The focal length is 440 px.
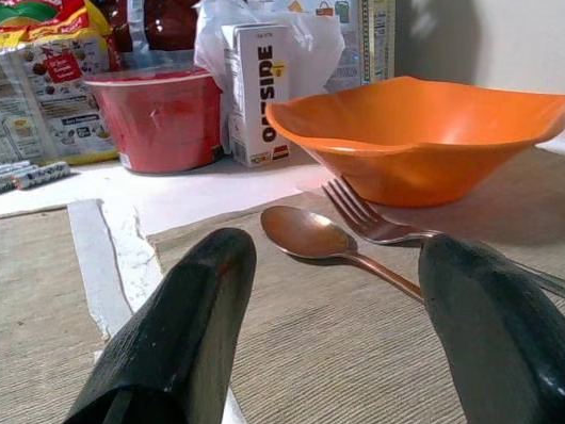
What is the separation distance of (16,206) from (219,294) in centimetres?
32.5

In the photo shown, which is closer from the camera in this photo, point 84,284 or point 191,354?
point 191,354

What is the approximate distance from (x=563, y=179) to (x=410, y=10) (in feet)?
0.937

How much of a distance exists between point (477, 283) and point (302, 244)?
16.0cm

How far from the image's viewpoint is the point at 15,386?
0.532ft

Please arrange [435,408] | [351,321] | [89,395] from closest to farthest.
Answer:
1. [89,395]
2. [435,408]
3. [351,321]

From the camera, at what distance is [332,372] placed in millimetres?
153

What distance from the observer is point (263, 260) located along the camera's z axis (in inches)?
8.96

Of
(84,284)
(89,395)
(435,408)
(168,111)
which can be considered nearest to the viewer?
(89,395)

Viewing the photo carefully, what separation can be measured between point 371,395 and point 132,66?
409 millimetres

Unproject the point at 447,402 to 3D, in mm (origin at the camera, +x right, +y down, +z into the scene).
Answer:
(53, 61, 136)

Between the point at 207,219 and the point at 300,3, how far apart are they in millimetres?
248

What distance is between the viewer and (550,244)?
0.710ft

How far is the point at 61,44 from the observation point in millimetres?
380

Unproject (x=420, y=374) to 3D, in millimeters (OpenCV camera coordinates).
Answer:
(48, 56, 147)

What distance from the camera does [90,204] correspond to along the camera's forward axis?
327 millimetres

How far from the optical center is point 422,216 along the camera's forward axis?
0.839 feet

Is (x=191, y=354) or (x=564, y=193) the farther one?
(x=564, y=193)

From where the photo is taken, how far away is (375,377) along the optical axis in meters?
0.149

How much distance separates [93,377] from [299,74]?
1.071 ft

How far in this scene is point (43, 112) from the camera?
39.7 cm

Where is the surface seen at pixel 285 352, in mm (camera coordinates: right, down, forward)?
(1, 53, 165)

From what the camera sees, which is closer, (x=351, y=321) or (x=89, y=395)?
(x=89, y=395)
